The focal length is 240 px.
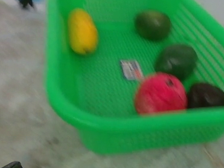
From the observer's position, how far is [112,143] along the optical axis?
0.244m

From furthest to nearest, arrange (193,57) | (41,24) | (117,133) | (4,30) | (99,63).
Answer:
1. (41,24)
2. (4,30)
3. (99,63)
4. (193,57)
5. (117,133)

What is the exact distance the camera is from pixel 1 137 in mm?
283

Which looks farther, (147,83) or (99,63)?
(99,63)

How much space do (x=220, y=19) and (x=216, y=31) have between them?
0.609 feet

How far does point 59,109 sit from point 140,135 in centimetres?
9.2

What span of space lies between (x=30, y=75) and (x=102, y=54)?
0.415 feet

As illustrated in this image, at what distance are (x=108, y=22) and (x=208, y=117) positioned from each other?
0.344 m

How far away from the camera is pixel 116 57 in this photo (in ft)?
1.395

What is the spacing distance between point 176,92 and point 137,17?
25.3 cm

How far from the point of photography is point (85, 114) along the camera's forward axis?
19.5 cm

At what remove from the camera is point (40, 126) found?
0.985 ft

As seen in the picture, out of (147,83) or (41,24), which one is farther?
(41,24)

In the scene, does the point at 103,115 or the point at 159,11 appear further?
the point at 159,11

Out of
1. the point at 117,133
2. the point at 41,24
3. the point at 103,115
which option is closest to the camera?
the point at 117,133

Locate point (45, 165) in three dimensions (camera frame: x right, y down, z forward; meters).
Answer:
(-0.072, 0.088, 0.261)

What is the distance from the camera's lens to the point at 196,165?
278 mm

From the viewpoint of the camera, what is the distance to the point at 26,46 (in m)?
0.428

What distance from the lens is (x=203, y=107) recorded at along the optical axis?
291mm

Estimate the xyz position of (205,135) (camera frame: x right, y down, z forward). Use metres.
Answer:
(0.116, 0.064, 0.282)

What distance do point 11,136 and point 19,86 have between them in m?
0.086

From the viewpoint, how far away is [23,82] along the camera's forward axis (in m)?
0.357

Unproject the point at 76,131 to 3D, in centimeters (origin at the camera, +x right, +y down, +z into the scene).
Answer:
(-4.4, 5.9, 30.0)
